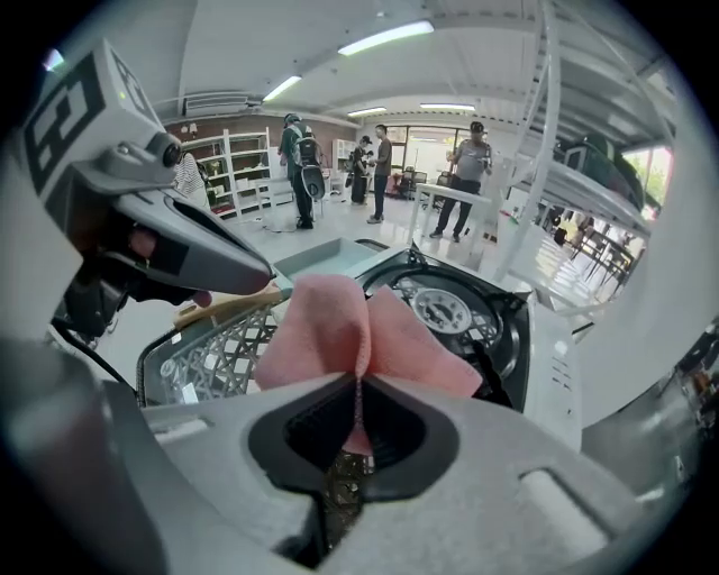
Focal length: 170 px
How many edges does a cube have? A cube has 12 edges.
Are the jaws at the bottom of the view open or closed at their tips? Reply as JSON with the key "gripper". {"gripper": "closed"}
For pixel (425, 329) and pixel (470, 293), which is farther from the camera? Pixel (470, 293).
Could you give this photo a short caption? Robot at work in a busy room
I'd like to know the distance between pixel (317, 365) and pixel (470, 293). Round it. Around 20 centimeters.
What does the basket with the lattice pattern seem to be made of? Plastic
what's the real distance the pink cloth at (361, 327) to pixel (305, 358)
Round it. Around 5 centimeters.
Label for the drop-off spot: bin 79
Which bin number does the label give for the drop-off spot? Bin 79
